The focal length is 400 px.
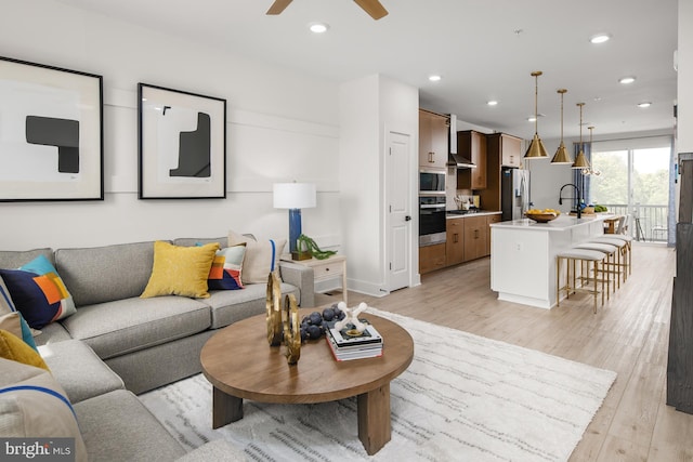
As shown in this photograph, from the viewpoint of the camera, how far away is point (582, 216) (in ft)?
19.7

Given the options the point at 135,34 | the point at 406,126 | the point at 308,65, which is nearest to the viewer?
the point at 135,34

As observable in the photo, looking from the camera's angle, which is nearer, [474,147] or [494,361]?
[494,361]

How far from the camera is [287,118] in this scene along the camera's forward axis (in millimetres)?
4309

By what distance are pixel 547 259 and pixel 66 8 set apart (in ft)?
15.3

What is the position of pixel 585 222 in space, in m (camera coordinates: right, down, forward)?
(3.03, -0.11, 5.07)

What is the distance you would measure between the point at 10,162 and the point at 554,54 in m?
4.66

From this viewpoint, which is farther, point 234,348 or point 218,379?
point 234,348

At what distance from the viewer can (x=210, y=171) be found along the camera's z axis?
142 inches

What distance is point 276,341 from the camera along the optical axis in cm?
204

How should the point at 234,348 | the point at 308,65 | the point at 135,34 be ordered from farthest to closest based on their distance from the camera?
the point at 308,65, the point at 135,34, the point at 234,348

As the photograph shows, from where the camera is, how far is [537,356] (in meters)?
2.90

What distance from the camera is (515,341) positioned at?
323 cm

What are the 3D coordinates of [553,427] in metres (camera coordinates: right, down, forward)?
(1.05, 1.00, 2.03)

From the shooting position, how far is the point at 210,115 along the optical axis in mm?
3596

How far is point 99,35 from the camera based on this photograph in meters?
2.98

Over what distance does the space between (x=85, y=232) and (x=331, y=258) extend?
211 cm

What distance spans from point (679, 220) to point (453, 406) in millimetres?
1670

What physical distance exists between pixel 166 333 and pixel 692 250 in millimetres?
3017

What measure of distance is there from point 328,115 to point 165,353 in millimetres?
3298

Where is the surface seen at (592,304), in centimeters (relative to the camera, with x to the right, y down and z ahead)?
(264, 79, 427)

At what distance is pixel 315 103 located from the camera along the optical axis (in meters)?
4.63

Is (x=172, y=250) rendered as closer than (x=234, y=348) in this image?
No
